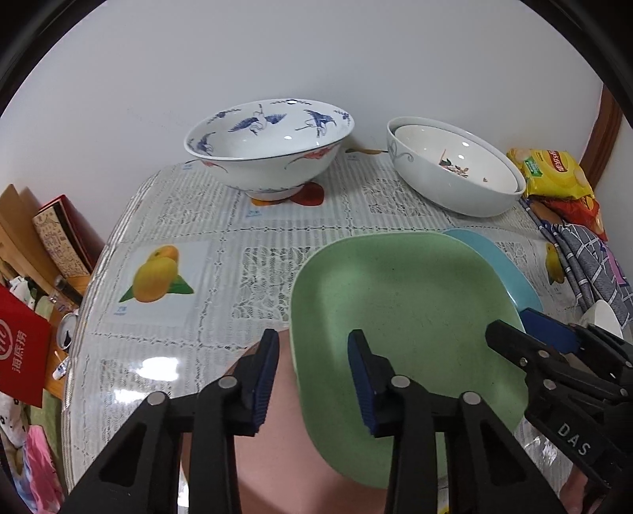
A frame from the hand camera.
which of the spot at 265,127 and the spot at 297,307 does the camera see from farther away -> spot at 265,127
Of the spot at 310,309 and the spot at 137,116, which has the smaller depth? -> spot at 310,309
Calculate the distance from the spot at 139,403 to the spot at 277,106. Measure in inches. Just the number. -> 14.3
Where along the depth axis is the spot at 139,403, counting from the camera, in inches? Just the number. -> 5.2
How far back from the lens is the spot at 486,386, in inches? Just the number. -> 4.5
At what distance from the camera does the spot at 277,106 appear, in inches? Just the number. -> 10.5
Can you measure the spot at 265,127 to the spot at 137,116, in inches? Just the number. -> 8.7
